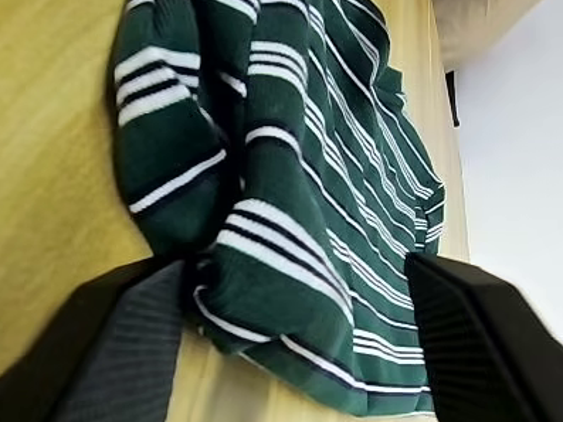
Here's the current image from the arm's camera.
Is the spot at pixel x=370, y=240 nearer to the camera than the spot at pixel x=30, y=293, or the other way round? Answer: The spot at pixel x=30, y=293
Is it the case that the spot at pixel x=12, y=146 lies farther from the camera than the spot at pixel x=324, y=394? True or false? Answer: False
How far off is the spot at pixel x=90, y=254 from whoever took this picture? A rough figure will do. Answer: 9 cm
How far is the spot at pixel x=90, y=254 to the spot at pixel x=183, y=145? A rough figure will do. Answer: 3 cm
I'm trying to tell which is farther from the camera, the spot at pixel x=481, y=283 or the spot at pixel x=183, y=145. Answer: The spot at pixel x=183, y=145
How far would I have to move to get from the spot at pixel x=481, y=283 to the spot at pixel x=370, y=240 in a straight line? A rough figure will do. Answer: 16 cm
